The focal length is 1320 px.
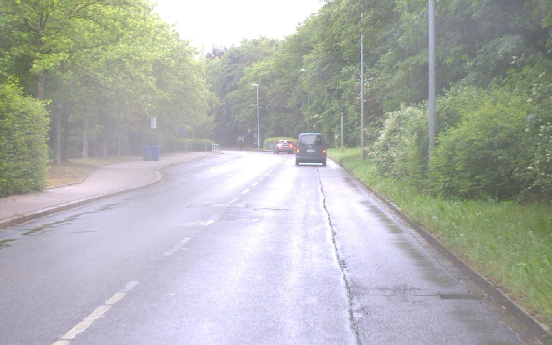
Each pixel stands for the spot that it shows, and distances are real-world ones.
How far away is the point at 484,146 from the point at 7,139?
41.9 feet

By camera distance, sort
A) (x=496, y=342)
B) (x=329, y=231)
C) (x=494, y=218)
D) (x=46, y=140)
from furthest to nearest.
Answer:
(x=46, y=140), (x=329, y=231), (x=494, y=218), (x=496, y=342)

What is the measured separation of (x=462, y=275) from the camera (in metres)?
14.9

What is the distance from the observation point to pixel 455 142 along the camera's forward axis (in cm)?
2485

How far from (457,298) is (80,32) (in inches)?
1461

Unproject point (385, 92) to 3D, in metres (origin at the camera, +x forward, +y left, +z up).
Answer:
(65.90, -5.48, 3.95)

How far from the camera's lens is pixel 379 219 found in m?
24.0

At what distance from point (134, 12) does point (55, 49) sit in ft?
11.6

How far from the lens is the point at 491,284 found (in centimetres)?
1354

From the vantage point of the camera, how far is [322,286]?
13.3m

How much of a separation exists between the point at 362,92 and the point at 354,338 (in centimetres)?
5808

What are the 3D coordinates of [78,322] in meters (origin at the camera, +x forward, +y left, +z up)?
(10.75, 1.60, -1.20)

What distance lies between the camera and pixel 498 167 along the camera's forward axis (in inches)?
865

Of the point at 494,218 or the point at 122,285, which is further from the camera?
the point at 494,218

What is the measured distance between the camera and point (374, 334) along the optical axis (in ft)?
34.1

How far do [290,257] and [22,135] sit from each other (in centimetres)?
1654

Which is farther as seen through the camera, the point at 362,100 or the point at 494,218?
the point at 362,100

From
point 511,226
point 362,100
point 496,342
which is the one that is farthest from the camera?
point 362,100

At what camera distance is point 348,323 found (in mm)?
10934

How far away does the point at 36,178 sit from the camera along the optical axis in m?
33.4

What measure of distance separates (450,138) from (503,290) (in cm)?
1439

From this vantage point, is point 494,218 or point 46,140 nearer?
point 494,218

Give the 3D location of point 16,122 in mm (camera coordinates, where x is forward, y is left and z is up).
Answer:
(30904, 6059, 1169)
